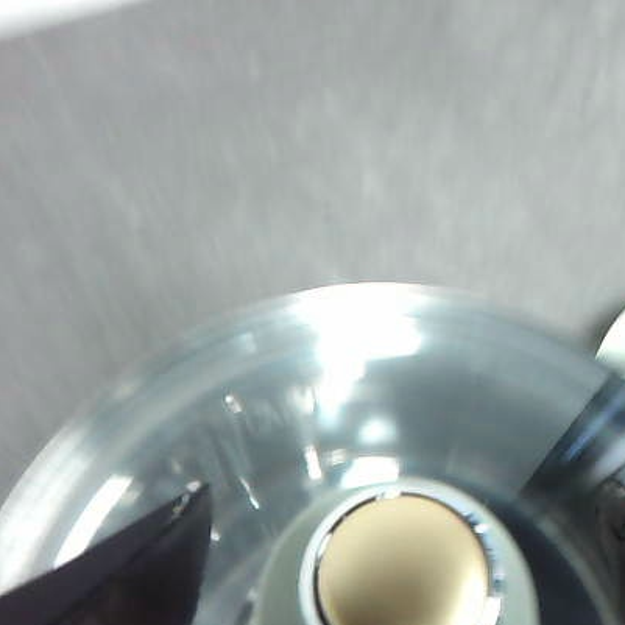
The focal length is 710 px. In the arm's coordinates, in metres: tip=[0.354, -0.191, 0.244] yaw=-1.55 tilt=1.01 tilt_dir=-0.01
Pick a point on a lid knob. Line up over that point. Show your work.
Lid knob: at (404, 583)
Where the gripper would land: (401, 569)
Gap right in the picture: about 0.000 m
Gap up in the picture: about -0.003 m
Picture right, in the arm's axes = (cos(yaw), sin(yaw)) = (cos(-1.55), sin(-1.55)) = (0.021, -1.000)
Picture up, in the arm's axes = (-sin(yaw), cos(yaw)) = (1.000, 0.021)
Move = gap right * picture right + gap up * picture up = 0.000 * (0.021, -1.000) + (-0.003) * (1.000, 0.021) = (-0.003, 0.000) m
Target = tip + move = (0.354, -0.191) + (-0.003, 0.000) = (0.351, -0.191) m
Distance to move = sqrt((-0.003)^2 + 0.000^2) = 0.003 m
Lined up before the move (within 0.02 m)? 0.003 < 0.02, so yes
